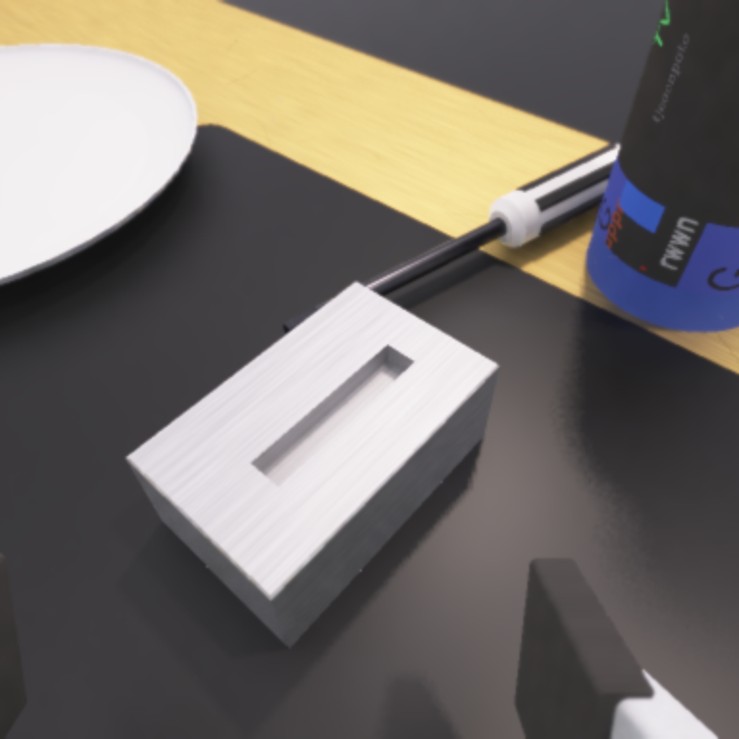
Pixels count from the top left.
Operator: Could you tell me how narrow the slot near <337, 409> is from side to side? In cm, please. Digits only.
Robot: 0.8
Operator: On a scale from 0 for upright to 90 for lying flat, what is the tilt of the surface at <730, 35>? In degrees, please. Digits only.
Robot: 0
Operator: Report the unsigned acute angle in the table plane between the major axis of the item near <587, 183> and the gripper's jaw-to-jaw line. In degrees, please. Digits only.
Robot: 35
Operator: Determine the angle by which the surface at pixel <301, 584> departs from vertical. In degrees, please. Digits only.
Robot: 1
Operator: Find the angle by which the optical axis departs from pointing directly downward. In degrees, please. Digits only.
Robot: 40
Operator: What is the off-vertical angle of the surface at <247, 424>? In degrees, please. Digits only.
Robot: 90
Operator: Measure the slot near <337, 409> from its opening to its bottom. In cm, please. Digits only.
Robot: 0.6
